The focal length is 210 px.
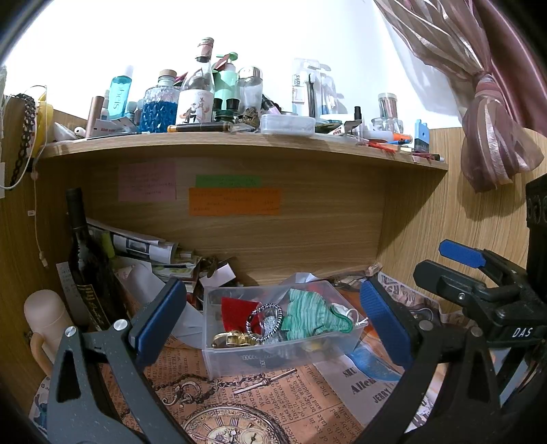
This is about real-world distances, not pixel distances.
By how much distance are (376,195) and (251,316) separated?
46.4cm

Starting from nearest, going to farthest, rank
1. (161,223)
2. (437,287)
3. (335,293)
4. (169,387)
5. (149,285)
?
(437,287) < (169,387) < (149,285) < (335,293) < (161,223)

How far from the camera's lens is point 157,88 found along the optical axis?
8.95 inches

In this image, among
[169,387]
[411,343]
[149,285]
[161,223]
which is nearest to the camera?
[411,343]

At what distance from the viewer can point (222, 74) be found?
1.054 ft

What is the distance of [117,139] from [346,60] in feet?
1.99

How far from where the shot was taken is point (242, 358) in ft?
0.78

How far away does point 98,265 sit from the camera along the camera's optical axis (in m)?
0.22

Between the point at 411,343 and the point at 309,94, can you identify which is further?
the point at 309,94

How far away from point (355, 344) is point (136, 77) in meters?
0.74

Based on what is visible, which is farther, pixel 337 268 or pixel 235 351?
pixel 337 268

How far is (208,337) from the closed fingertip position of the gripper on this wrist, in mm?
194

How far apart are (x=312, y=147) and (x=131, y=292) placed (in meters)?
0.35

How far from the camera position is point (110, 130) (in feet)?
0.71

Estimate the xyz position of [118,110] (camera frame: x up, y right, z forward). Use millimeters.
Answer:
(192, -270, 251)

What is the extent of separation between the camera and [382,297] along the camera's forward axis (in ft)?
0.27

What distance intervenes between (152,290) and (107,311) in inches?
3.87

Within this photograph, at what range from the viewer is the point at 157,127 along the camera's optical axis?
23.3 cm

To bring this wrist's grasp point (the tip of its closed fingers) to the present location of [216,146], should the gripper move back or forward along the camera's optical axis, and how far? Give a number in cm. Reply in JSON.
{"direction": "forward", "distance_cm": 11.2}

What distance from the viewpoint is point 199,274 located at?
16.38 inches

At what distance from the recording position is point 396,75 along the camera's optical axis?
45.5cm

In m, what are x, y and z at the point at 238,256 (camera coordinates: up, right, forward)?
(-0.085, -0.084, 0.491)

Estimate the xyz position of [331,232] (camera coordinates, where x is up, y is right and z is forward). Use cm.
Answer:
(-3.0, 15.1, 53.7)

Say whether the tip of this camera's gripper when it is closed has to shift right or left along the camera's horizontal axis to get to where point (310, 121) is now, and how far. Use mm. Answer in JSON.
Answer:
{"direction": "right", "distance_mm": 43}

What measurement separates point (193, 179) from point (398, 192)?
0.52 m

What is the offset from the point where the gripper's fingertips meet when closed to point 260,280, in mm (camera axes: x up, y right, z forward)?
(-117, -33, 387)

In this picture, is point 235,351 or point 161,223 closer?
point 235,351
